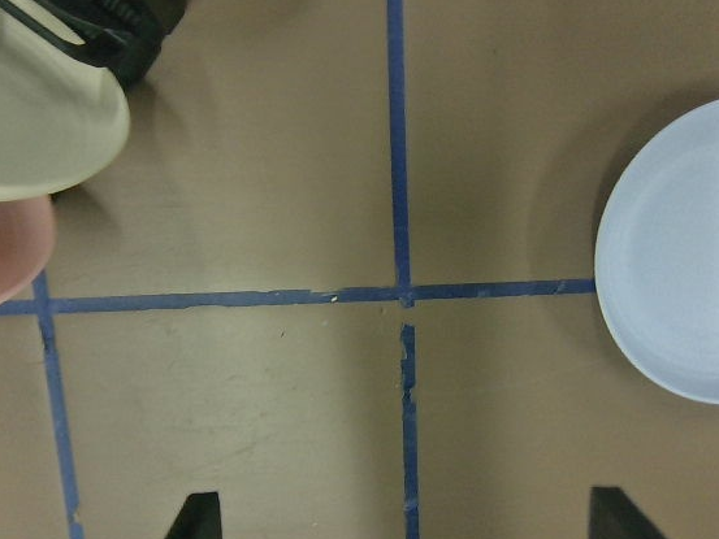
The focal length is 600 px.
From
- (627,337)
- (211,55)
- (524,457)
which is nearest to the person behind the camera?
(211,55)

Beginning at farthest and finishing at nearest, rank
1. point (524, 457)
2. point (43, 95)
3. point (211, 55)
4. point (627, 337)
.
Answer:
point (524, 457) → point (627, 337) → point (211, 55) → point (43, 95)

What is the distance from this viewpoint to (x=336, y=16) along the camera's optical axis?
375 mm

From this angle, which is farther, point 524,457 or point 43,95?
point 524,457

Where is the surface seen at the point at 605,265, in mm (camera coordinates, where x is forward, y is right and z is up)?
(394, 160, 2)

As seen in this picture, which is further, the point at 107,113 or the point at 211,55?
the point at 211,55

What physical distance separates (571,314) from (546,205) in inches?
3.06

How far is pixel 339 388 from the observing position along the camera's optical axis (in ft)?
1.364

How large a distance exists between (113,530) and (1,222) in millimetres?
239

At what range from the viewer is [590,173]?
0.400 meters

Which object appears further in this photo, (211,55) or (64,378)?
(64,378)

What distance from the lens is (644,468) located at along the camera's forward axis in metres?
0.437

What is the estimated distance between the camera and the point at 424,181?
0.395 metres

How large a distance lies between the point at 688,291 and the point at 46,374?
440mm

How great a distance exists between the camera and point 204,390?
1.349ft

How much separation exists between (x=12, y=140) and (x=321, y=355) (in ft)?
0.734

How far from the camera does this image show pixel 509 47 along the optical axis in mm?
384

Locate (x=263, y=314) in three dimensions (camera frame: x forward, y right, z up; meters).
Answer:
(0.404, -0.065, -0.031)

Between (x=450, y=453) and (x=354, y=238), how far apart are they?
16.9 centimetres

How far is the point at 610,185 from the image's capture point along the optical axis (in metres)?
0.402

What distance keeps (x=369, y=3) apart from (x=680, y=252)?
0.261 m

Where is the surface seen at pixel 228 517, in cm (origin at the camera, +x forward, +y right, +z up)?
(42.8, -9.4, -17.9)

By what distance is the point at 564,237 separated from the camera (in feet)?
1.332
